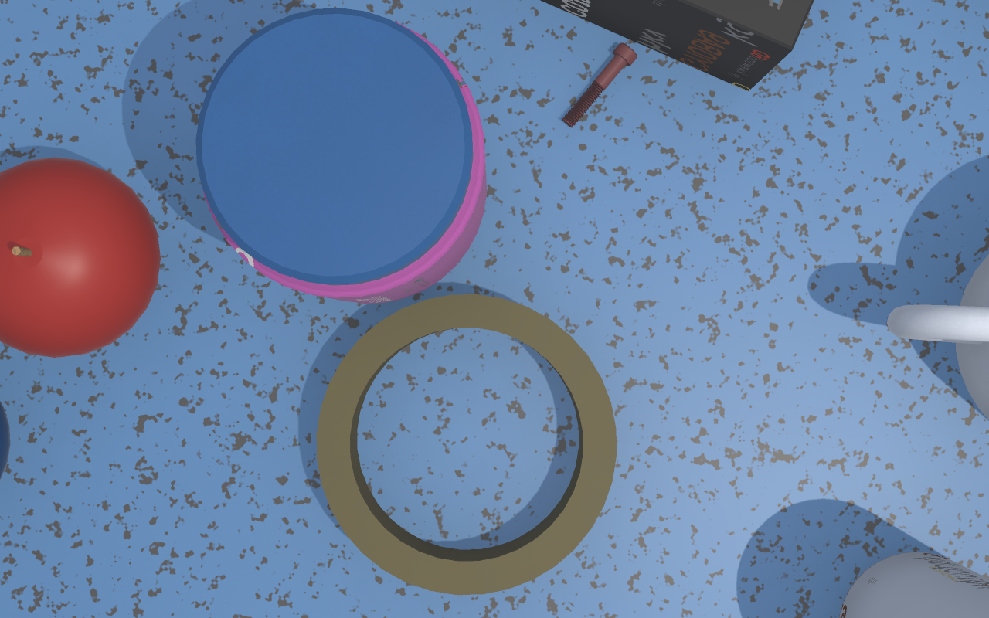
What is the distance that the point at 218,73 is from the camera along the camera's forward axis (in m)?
0.369

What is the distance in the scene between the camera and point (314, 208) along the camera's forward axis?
0.367 meters

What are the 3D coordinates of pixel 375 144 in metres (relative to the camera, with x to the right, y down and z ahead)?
(-0.031, -0.043, 0.367)

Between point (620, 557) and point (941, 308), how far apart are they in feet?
0.465

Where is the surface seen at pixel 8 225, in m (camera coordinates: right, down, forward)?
(-0.147, -0.025, 0.422)

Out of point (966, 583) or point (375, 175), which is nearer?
point (375, 175)

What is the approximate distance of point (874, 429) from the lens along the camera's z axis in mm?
479

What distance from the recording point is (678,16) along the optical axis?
0.426m

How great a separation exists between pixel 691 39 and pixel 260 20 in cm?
14.8

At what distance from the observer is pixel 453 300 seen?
45.5cm

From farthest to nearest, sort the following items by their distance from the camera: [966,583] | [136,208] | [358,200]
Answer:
[136,208] → [966,583] → [358,200]

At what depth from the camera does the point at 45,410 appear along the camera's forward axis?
479 millimetres

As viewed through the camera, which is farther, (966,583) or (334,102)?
(966,583)

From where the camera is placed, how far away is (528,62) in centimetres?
48.0

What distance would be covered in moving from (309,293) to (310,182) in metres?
0.035

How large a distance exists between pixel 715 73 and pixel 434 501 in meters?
0.174

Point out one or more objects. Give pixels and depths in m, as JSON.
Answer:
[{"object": "jar", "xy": [343, 156], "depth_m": 0.367}]

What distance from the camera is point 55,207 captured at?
1.390 ft
